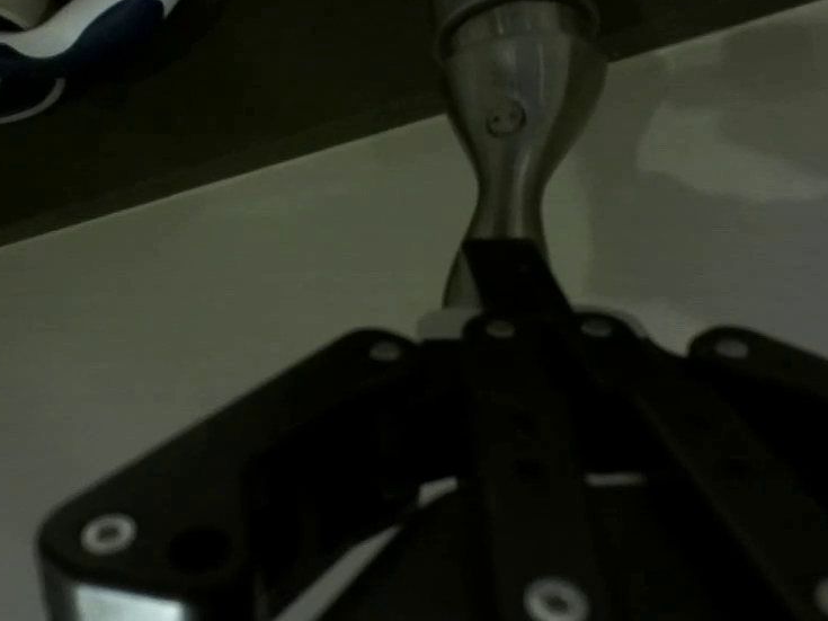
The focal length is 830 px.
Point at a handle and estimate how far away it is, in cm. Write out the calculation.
Pixel: (118, 10)
Edges: (70, 3), (99, 61)
Span in pixels = sqrt((99 - 70)**2 + (61 - 3)**2) = 65 px
Real span ~ 2.8 cm
Depth = focal length * real span / span in pixels = 830 * 2.8 / 65 = 35.8 cm
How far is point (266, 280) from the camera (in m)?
0.387
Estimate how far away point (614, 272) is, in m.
0.317
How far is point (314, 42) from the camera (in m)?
0.387
